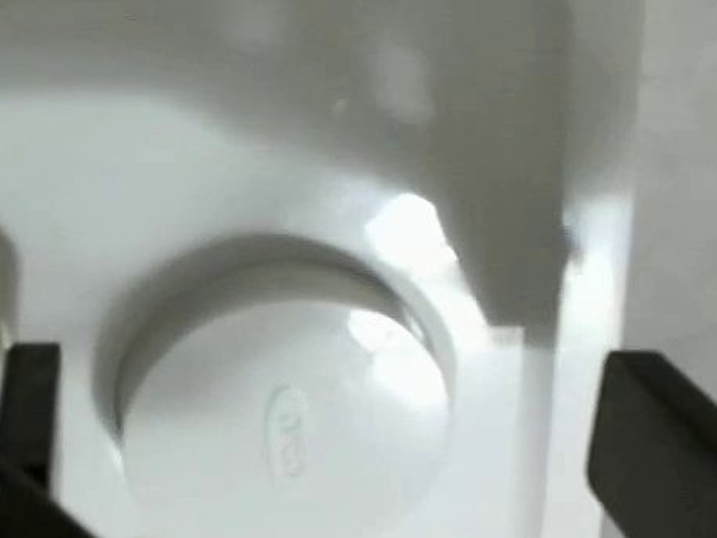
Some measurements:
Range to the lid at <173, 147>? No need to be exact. approximately 0.17 m
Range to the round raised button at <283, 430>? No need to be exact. approximately 0.19 m
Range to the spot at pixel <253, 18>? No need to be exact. approximately 0.16 m
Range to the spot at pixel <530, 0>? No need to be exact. approximately 0.17 m
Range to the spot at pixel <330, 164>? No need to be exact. approximately 0.18 m
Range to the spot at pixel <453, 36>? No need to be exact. approximately 0.17 m
